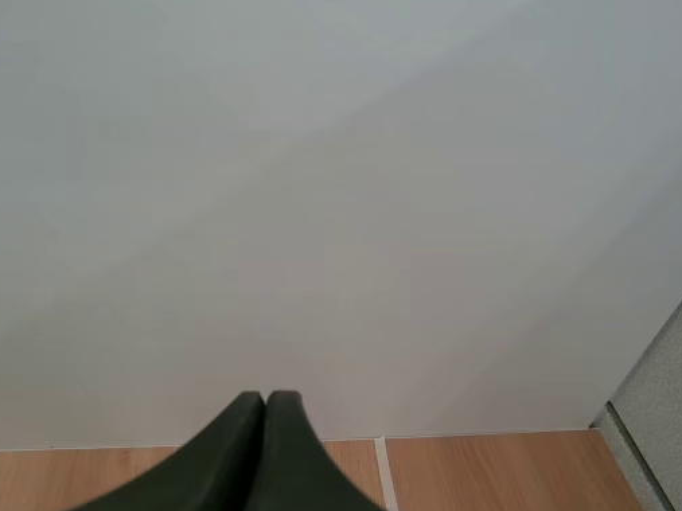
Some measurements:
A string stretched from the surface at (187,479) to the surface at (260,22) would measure 0.27 meters.
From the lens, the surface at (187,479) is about 0.07 meters away.
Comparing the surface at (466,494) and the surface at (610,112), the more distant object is the surface at (466,494).
